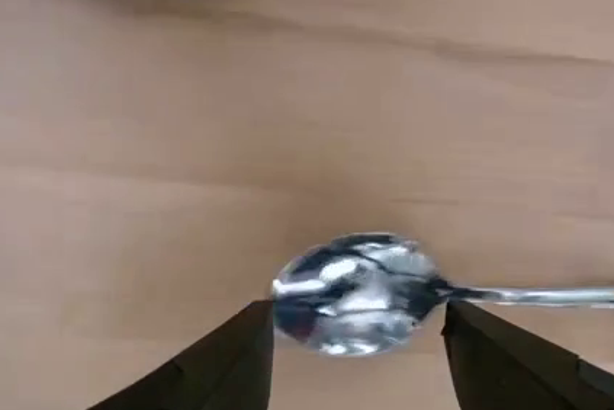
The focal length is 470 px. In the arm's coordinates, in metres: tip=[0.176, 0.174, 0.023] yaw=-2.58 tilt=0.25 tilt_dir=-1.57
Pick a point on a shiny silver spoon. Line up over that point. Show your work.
Shiny silver spoon: at (354, 292)
Spot straight below the gripper: (355, 310)
Offset right in the image ≈ 0.000 m
Offset up in the image ≈ 0.004 m
Image right, in the arm's axes = (cos(yaw), sin(yaw)) = (cos(-2.58), sin(-2.58)) = (-0.846, -0.533)
Image up, in the arm's axes = (-sin(yaw), cos(yaw)) = (0.533, -0.846)
Move = offset right × image right + offset up × image up = 0.000 × (-0.846, -0.533) + 0.004 × (0.533, -0.846) = (0.002, -0.003) m
New position = tip + move = (0.176, 0.174) + (0.002, -0.003) = (0.178, 0.171) m
Length of the move = √(0.002² + (-0.003)²) = 0.004 m
Lined up before moving (within 0.02 m)? 0.004 < 0.02, so yes
